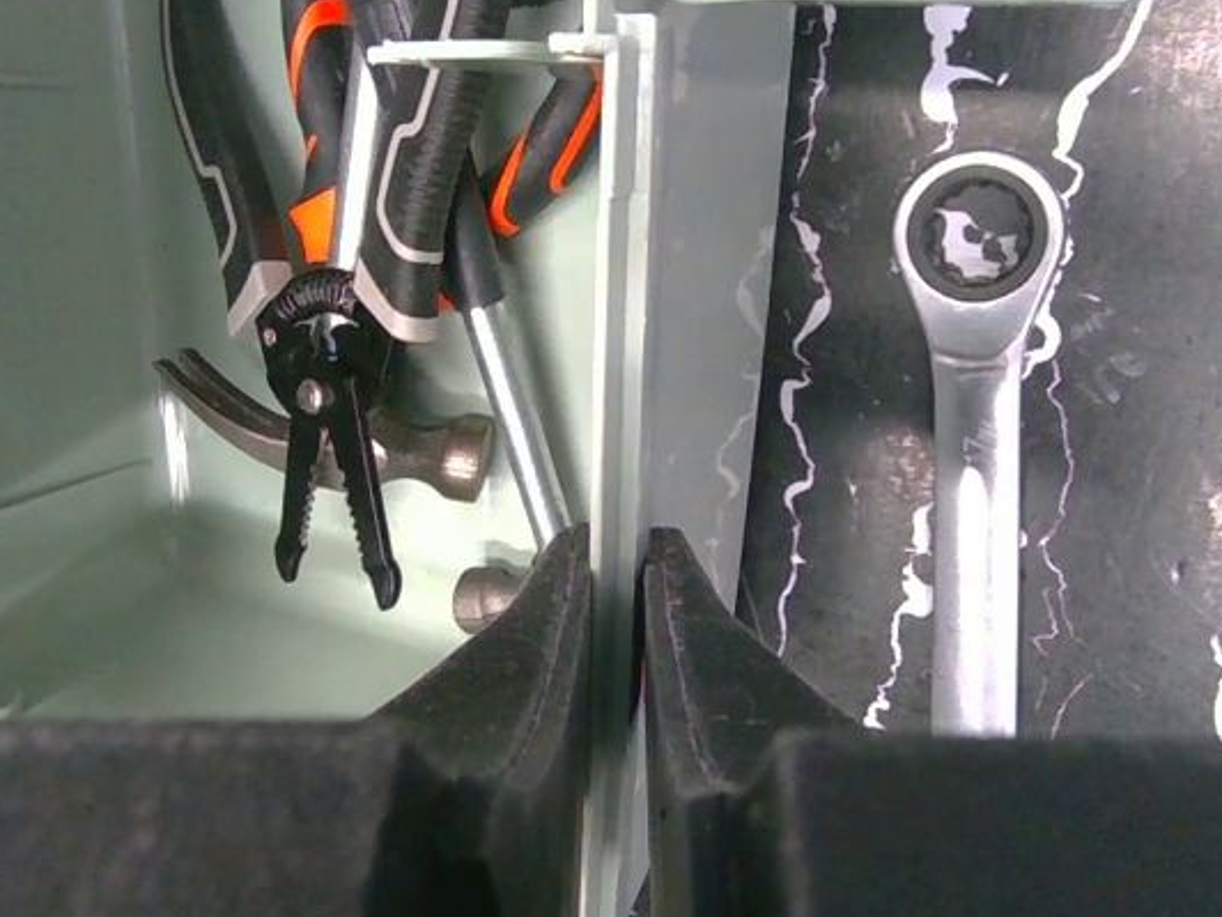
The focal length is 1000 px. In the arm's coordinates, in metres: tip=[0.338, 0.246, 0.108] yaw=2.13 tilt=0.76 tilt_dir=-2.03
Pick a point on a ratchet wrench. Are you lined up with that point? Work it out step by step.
Ratchet wrench: at (975, 435)
Where the gripper would land if lowered vertically: (765, 409)
Gap right in the image ≈ 0.046 m
Gap up in the image ≈ 0.001 m
Image right, in the arm's axes = (cos(yaw), sin(yaw)) = (cos(2.13), sin(2.13)) = (-0.531, 0.848)
Image up, in the arm's axes = (-sin(yaw), cos(yaw)) = (-0.848, -0.531)
Move = gap right · image right + gap up · image up = 0.046 · (-0.531, 0.848) + 0.001 · (-0.848, -0.531) = (-0.025, 0.038) m
Goal = tip + move = (0.338, 0.246) + (-0.025, 0.038) = (0.313, 0.284) m
Length of the move = √((-0.025)² + 0.038²) = 0.045 m
Lined up (within 0.02 m)? 0.045 ≥ 0.02, so no
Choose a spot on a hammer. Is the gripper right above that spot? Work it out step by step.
Hammer: at (449, 458)
Where the gripper would land if lowered vertically: (765, 409)
Gap right in the image ≈ -0.064 m
Gap up in the image ≈ -0.010 m
Image right, in the arm's axes = (cos(yaw), sin(yaw)) = (cos(2.13), sin(2.13)) = (-0.531, 0.848)
Image up, in the arm's axes = (-sin(yaw), cos(yaw)) = (-0.848, -0.531)
Move = gap right · image right + gap up · image up = -0.064 · (-0.531, 0.848) + (-0.010) · (-0.848, -0.531) = (0.042, -0.049) m
Goal = tip + move = (0.338, 0.246) + (0.042, -0.049) = (0.380, 0.197) m
Length of the move = √(0.042² + (-0.049)²) = 0.065 m
Lined up (within 0.02 m)? 0.065 ≥ 0.02, so no
